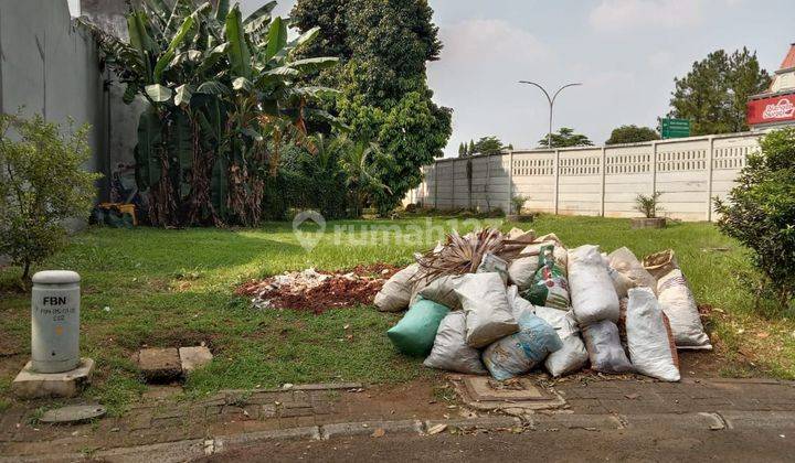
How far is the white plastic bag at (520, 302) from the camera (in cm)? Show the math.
Edge pixels: (511, 285), (526, 317)
Real size ≈ 29.0 cm
Apparent size = √((526 − 511)² + (317 − 285)²) = 35 px
Focal length ≈ 620 px
Distance from the camera = focal length × real size ÷ apparent size = 620 × 29.0 ÷ 35 = 513.7 cm
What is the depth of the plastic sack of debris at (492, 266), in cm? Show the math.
Edge pixels: (476, 269), (508, 281)
Real size ≈ 30.0 cm
Apparent size = √((508 − 476)² + (281 − 269)²) = 34 px
Distance from the camera = focal length × real size ÷ apparent size = 620 × 30.0 ÷ 34 = 547.1 cm
